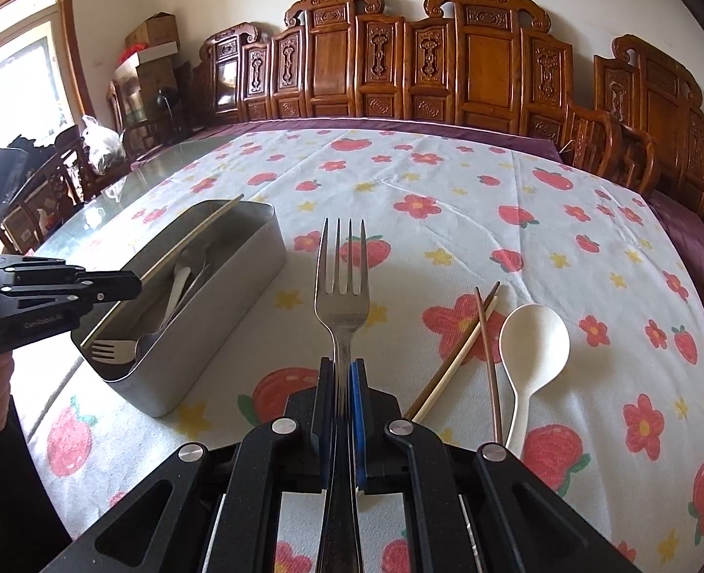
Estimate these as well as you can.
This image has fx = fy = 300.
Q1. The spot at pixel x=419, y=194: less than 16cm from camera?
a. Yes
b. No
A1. b

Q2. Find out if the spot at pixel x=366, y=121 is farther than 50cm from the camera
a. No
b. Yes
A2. b

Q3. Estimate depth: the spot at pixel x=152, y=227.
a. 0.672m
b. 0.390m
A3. b

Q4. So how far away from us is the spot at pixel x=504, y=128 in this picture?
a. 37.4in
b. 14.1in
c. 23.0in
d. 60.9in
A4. a

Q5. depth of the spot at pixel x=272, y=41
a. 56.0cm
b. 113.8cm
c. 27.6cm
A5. b

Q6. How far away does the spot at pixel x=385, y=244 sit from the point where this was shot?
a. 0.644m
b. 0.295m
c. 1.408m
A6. b

